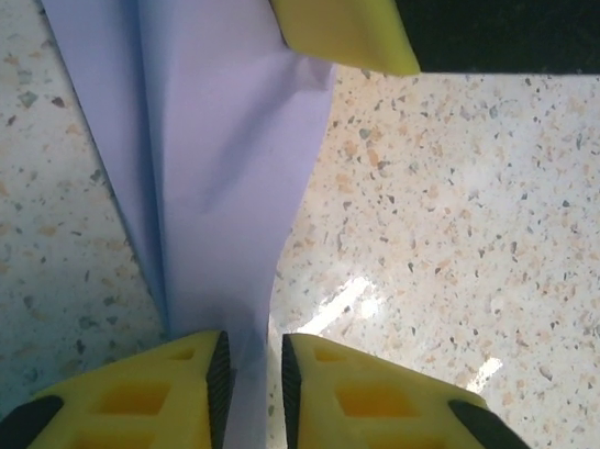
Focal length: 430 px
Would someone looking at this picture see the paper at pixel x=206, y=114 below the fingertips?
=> no
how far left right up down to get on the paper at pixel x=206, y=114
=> left by 0.011 m, up by 0.046 m
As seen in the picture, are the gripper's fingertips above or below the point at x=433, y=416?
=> above
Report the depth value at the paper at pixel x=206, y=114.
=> about 0.095 m
